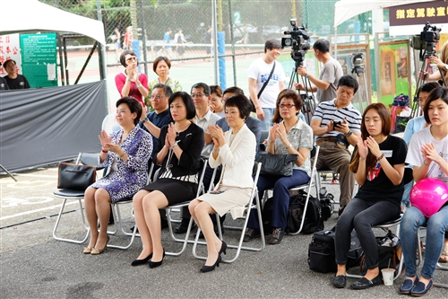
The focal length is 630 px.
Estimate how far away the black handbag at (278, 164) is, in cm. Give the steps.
Edge pixels: (258, 156), (296, 159)
True size ≈ 36.5 cm
Size in pixels = √((296 - 258)² + (159 - 156)²) = 38 px
Depth = focal length · true size / size in pixels = 630 · 36.5 / 38 = 605.1 cm
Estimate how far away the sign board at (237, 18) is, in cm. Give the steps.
Edge pixels: (236, 11), (237, 24)
True size ≈ 38.3 cm
Size in pixels = √((237 - 236)² + (24 - 11)²) = 13 px
Depth = focal length · true size / size in pixels = 630 · 38.3 / 13 = 1856.1 cm
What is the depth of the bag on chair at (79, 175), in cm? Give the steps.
Edge pixels: (58, 176), (95, 176)
True size ≈ 37.1 cm
Size in pixels = 95 - 58 = 37 px
Depth = focal length · true size / size in pixels = 630 · 37.1 / 37 = 631.7 cm
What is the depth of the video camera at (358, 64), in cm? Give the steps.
Edge pixels: (359, 52), (357, 76)
True size ≈ 38.1 cm
Size in pixels = √((359 - 357)² + (76 - 52)²) = 24 px
Depth = focal length · true size / size in pixels = 630 · 38.1 / 24 = 1000.1 cm
